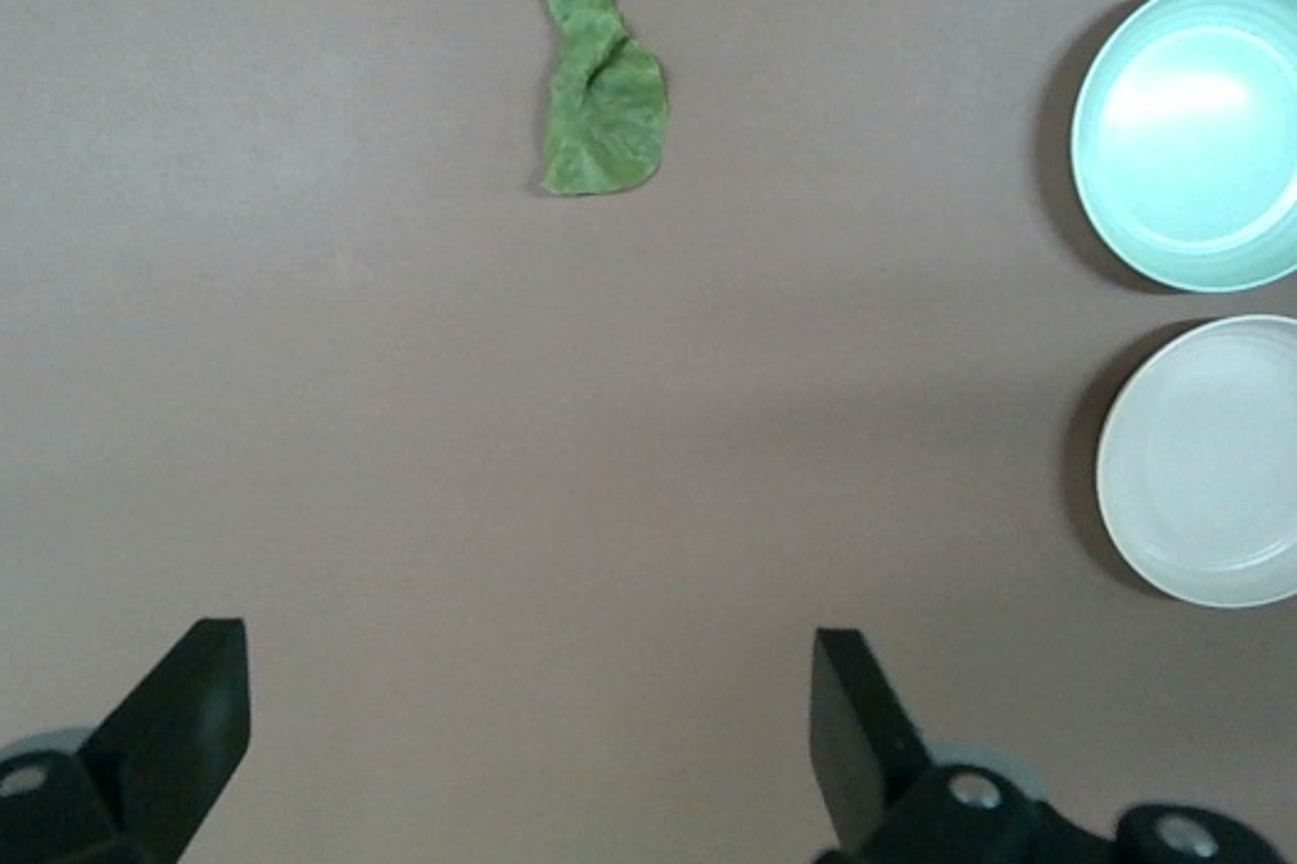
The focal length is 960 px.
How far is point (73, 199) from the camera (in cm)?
61.6
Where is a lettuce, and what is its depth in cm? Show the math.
Pixel: (602, 85)
Endpoints: (551, 76), (665, 75)
Size in the image = √((665 - 551)² + (76 - 75)²) = 114 px
Actual size ≈ 7.1 cm
Depth = focal length × actual size / size in the image = 960 × 7.1 / 114 = 59.8 cm
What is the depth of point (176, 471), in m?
0.64
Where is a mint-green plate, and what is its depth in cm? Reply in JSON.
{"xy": [1226, 129], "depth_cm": 61.4}
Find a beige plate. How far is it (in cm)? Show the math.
Pixel: (1233, 459)
Endpoints: (1235, 318), (1235, 607)
Size in the image = 607 - 318 = 289 px
Actual size ≈ 19.7 cm
Depth = focal length × actual size / size in the image = 960 × 19.7 / 289 = 65.4 cm
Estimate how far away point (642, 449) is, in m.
0.64
